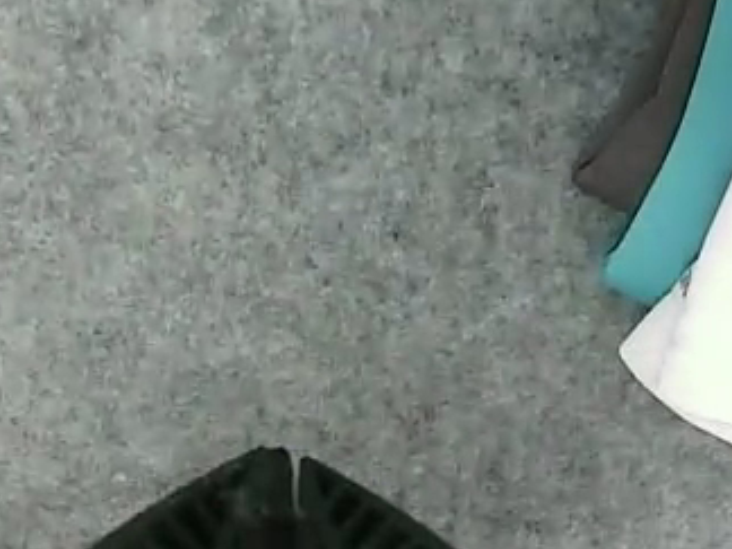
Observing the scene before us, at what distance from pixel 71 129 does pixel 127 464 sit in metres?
0.079

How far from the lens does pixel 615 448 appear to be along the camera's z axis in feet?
0.788

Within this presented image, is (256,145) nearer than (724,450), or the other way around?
(256,145)

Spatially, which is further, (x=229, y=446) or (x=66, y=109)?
(x=229, y=446)

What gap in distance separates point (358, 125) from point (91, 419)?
0.302 feet

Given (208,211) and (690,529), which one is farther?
(690,529)

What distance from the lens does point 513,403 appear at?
0.775ft

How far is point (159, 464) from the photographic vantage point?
0.238m

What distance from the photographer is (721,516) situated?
24.7 centimetres

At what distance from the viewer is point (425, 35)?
0.689 feet

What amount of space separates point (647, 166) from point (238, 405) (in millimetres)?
105

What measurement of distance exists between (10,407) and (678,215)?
154 mm

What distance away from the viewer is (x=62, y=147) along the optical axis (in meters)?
0.216

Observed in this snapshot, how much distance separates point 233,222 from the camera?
22.2 centimetres

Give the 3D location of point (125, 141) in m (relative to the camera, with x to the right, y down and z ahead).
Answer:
(-0.051, -0.028, 0.216)

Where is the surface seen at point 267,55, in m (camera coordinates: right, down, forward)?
(-0.020, -0.045, 0.211)

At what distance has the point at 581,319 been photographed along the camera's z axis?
230mm

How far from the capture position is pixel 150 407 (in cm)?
23.4

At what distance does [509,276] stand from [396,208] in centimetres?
3.0

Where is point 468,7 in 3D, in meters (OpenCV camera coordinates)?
(0.021, -0.054, 0.209)

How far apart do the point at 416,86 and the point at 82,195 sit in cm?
7.5
